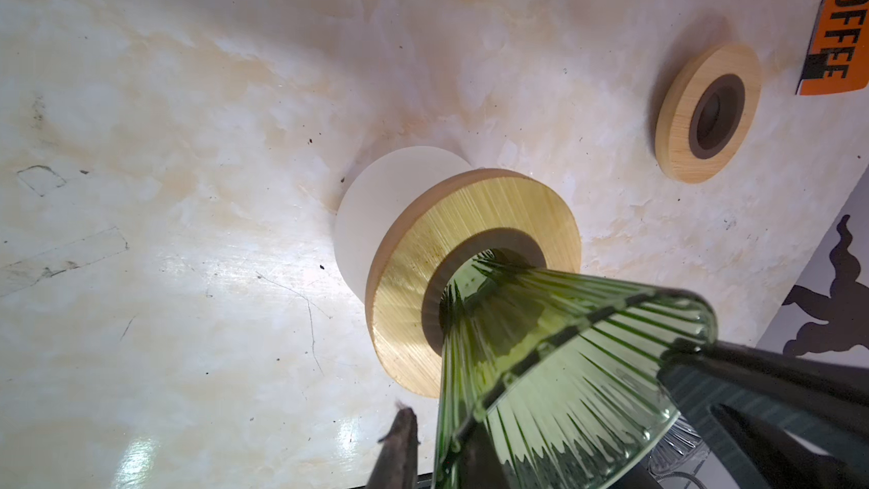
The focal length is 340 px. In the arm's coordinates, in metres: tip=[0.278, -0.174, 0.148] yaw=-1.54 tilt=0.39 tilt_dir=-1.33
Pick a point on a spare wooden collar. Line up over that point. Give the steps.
Spare wooden collar: pixel (707, 112)
Where the gripper would land: (386, 336)
Error right in the image ≈ 0.293 m
Error up in the image ≈ 0.065 m
Image right, in the arm's axes = (cos(yaw), sin(yaw)) = (cos(-1.54), sin(-1.54)) = (0.031, -1.000)
Image up, in the arm's axes = (-sin(yaw), cos(yaw)) = (1.000, 0.031)
Move = error right × image right + error up × image up = 0.293 × (0.031, -1.000) + 0.065 × (1.000, 0.031) = (0.074, -0.291) m
New position = tip + move = (0.278, -0.174) + (0.074, -0.291) = (0.352, -0.465) m
Length of the move = √(0.074² + (-0.291)²) = 0.300 m
Lined up before moving (within 0.02 m)? 0.300 ≥ 0.02, so no
